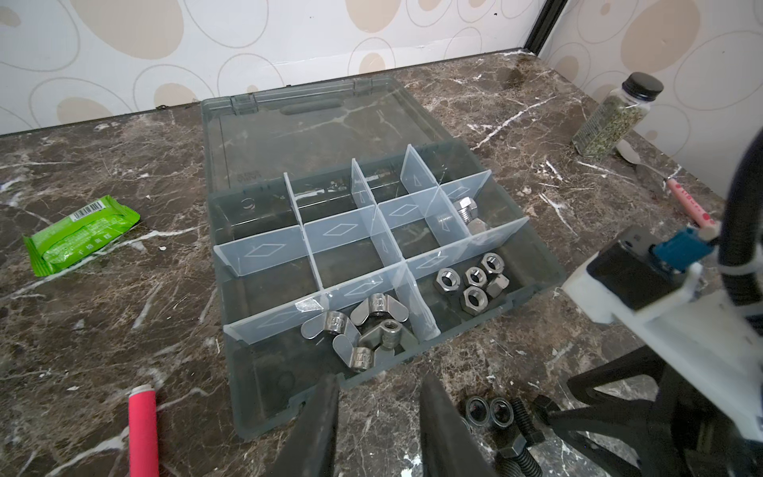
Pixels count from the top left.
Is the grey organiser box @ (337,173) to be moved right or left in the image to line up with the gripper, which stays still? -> Right.
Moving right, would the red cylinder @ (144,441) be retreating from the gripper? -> No.
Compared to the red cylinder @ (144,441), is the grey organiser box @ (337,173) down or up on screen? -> Up.
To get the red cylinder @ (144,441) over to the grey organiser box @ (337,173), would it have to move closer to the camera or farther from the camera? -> Farther.
